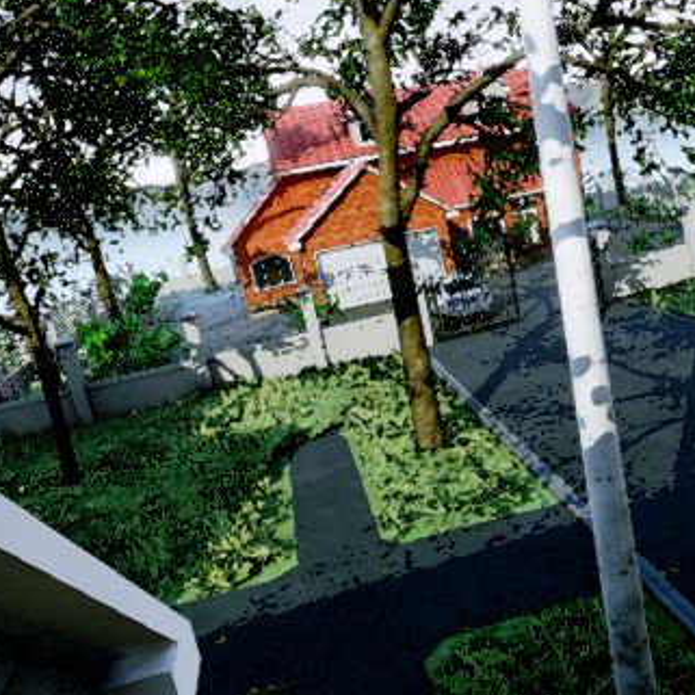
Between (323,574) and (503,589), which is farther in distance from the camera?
(323,574)

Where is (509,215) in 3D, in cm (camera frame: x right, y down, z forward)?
(790, -640, 3236)

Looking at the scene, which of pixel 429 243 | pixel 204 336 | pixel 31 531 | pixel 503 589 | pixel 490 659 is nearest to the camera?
pixel 31 531

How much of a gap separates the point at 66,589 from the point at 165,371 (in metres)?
18.9

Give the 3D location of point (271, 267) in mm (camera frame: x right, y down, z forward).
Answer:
(-3448, -3919, 33827)

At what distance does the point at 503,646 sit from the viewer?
762 centimetres

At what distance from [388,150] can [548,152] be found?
25.7 ft

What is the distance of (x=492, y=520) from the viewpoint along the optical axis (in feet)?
33.6

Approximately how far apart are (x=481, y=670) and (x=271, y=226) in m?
28.1

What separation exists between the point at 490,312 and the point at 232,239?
14.6m

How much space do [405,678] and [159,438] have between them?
10963 millimetres

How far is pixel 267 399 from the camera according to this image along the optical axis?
18.2m

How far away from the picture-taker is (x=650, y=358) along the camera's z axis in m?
15.5

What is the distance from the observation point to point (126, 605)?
8.70 feet

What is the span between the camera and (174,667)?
3067 millimetres

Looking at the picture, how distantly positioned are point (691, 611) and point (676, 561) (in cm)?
94

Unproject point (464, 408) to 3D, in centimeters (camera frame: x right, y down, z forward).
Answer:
(267, 133, 1534)

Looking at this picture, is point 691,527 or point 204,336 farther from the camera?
point 204,336

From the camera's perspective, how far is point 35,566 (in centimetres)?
200

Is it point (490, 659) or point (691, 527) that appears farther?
point (691, 527)

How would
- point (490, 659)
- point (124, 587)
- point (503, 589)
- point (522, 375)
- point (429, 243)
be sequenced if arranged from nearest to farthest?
point (124, 587) → point (490, 659) → point (503, 589) → point (522, 375) → point (429, 243)

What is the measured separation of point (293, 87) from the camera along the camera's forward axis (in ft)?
51.4

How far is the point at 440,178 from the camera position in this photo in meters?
33.0
